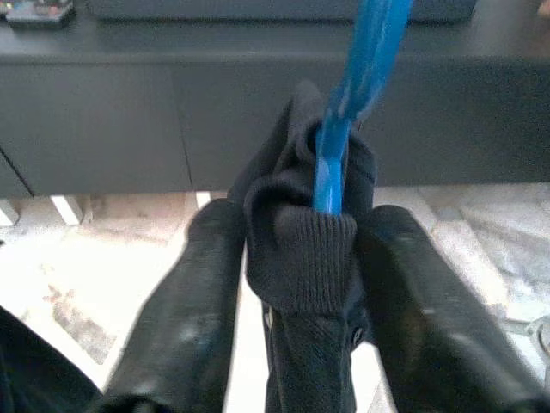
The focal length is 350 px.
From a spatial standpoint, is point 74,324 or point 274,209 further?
point 74,324

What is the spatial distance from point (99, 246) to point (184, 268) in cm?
97.9

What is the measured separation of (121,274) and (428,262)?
3.059 ft

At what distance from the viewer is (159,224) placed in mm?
996

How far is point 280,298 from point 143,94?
2.055ft

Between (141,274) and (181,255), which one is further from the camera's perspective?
(141,274)

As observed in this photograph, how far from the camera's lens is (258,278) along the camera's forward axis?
0.10 metres

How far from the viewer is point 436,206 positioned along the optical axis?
1.08m

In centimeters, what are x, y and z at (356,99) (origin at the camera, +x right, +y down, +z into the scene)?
(1.8, -2.4, 7.6)

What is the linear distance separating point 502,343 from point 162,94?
656mm

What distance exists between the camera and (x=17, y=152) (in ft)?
2.35

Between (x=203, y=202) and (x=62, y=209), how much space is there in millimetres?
384

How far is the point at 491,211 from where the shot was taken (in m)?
1.08

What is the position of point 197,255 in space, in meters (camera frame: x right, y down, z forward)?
(-0.016, 0.010, 0.073)

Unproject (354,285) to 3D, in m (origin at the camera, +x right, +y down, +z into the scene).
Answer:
(0.021, 0.021, 0.090)

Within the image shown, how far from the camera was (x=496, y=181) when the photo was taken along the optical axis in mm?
838

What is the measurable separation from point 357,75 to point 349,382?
84mm

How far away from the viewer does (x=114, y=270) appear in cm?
88.8

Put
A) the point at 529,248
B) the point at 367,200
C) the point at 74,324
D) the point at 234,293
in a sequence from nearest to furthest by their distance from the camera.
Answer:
the point at 234,293
the point at 367,200
the point at 74,324
the point at 529,248

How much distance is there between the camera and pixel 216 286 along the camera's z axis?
65 millimetres

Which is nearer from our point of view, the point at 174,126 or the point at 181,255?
the point at 181,255

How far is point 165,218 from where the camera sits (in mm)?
1011

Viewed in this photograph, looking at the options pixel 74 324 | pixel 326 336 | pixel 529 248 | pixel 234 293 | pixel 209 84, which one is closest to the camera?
pixel 234 293
